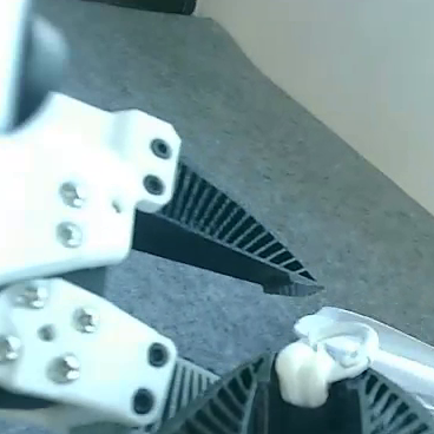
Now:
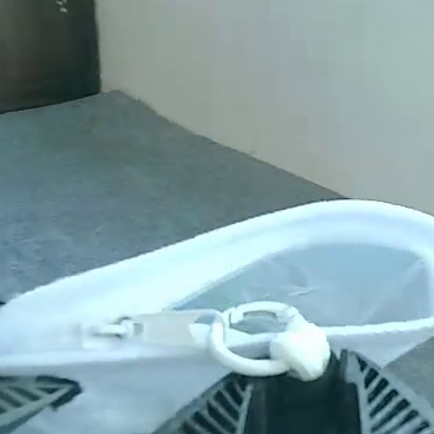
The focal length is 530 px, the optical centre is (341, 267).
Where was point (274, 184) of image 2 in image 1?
[339, 157]
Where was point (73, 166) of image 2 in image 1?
[158, 77]
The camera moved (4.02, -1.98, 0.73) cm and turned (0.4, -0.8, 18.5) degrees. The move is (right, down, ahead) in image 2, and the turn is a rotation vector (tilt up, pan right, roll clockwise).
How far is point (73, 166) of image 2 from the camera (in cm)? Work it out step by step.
Same point in image 1: (158, 77)
Lens distortion: small
With the camera's turn undone = (158, 77) rotated by (-0.4, 0.8, -18.5) degrees = (117, 148)
Disparity in x = 117 − 73 = 44 px
Pixels from centre = 117 − 341 = -224 px
Depth = (focal length × move right − pixels from centre × move ahead) / disparity = (530 × 4.02 − (-224) × 0.73) / 44 = (2130.6 − (-163.52)) / 44 = 2294.12 / 44 = 52.1 cm
